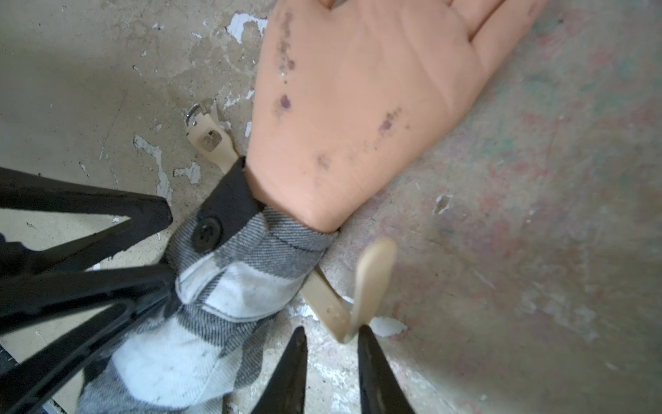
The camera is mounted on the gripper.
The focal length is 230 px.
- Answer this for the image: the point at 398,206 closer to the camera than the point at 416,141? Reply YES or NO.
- NO
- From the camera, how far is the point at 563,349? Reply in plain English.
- The point at 563,349 has a depth from the camera of 0.100 m.
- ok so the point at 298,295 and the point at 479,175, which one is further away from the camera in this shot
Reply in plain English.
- Comparing the point at 298,295 with the point at 479,175, the object at greater depth is the point at 298,295.
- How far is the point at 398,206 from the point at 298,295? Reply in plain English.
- distance from the point at 398,206 to the point at 298,295 is roughly 0.073 m
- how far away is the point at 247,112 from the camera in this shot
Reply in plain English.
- The distance from the camera to the point at 247,112 is 0.146 m.
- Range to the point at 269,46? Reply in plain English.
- Along the camera's viewing axis, the point at 269,46 is 0.088 m out.
